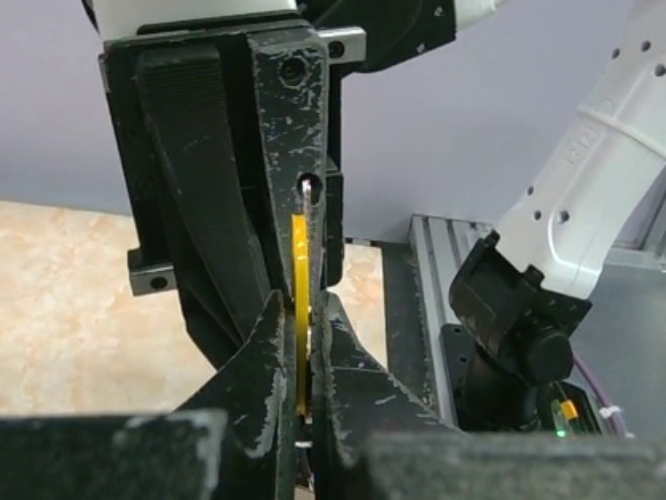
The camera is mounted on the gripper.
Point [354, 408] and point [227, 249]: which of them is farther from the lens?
Point [227, 249].

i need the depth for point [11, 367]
Approx. 49.7 centimeters.

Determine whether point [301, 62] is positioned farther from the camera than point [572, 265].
No.

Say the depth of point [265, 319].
Approx. 12.5 centimeters.

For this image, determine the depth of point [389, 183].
Approx. 76.3 centimeters.

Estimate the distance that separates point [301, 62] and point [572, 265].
Approx. 29.6 centimeters.

